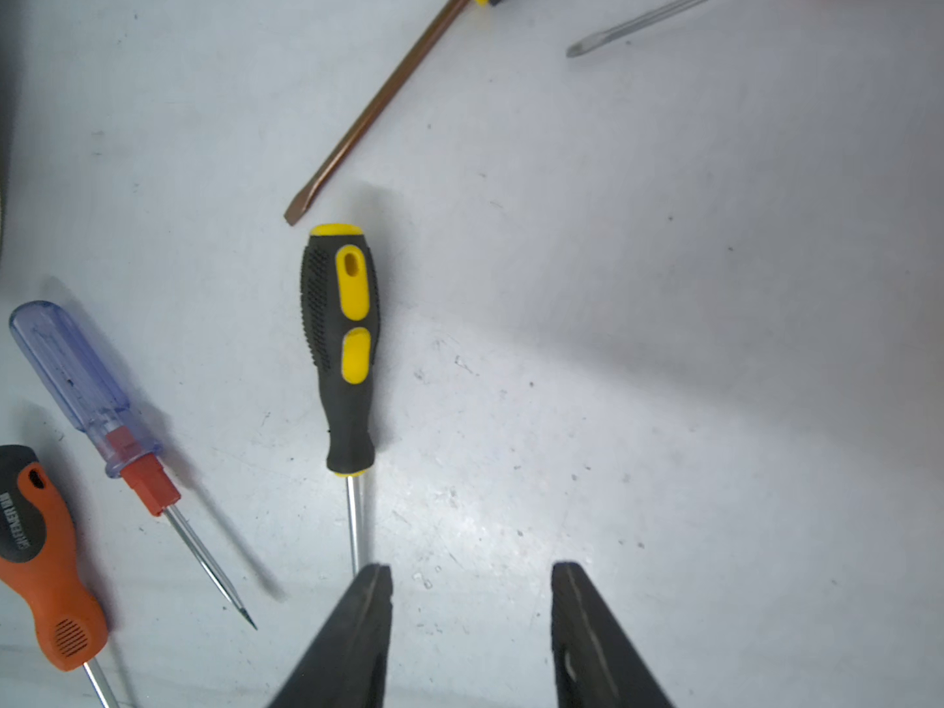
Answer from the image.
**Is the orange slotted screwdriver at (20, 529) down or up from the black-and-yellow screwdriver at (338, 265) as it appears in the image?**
Down

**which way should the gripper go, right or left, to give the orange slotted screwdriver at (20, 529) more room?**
Right

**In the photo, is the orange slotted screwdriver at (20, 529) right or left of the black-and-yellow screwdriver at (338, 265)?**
Left

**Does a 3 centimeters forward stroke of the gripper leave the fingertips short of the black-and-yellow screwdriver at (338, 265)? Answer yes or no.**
Yes

